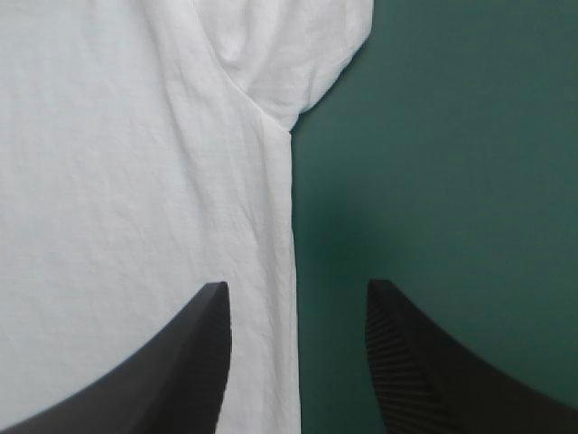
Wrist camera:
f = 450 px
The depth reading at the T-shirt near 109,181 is 0.279 m.
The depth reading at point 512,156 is 0.261 m.
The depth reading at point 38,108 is 0.286 m.
